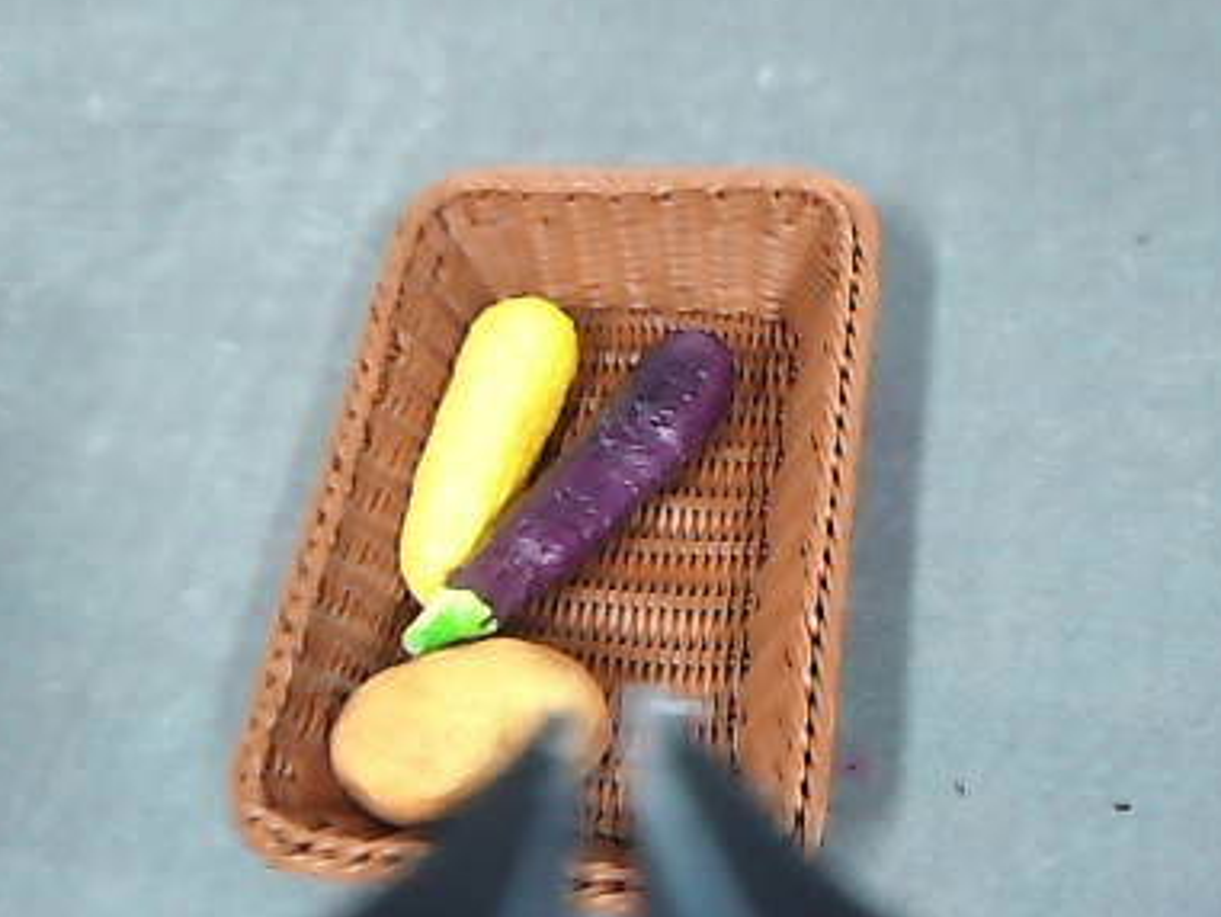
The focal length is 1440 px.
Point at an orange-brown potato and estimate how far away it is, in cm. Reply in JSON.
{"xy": [463, 726], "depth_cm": 45.9}
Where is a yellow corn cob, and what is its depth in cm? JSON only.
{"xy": [488, 440], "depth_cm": 53.3}
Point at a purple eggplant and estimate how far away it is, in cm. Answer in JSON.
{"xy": [616, 472], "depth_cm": 52.1}
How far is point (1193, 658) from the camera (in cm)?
50.8
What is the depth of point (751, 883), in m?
0.09
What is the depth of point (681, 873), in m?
0.10
